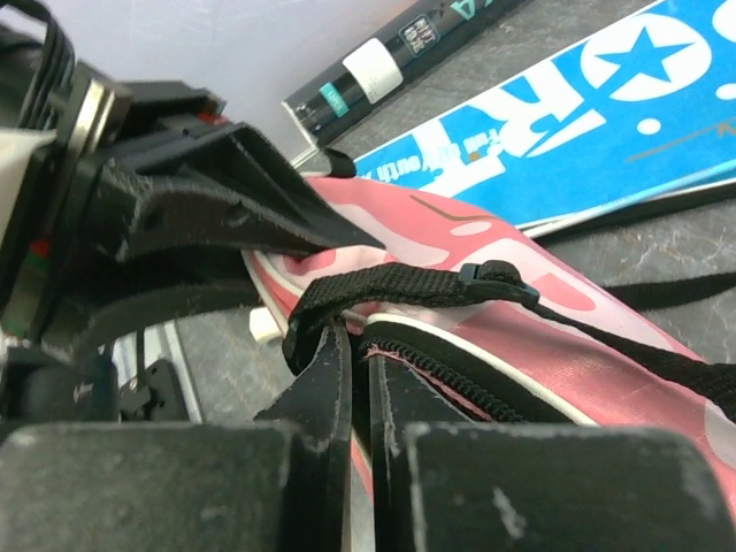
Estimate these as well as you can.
Query: How far away from the viewer does pixel (316, 262) sit? I need it in m.
Result: 0.184 m
Query: Depth reading at pixel (714, 222)? I need it in m.
Result: 0.334 m
Query: Which of these two is further from the camera: pixel (539, 62), pixel (130, 192)?
Result: pixel (539, 62)
Query: I need to know if pixel (257, 68) is closer than 0.8 m to the camera. Write 1 for yes and 0 for no.
Result: 1
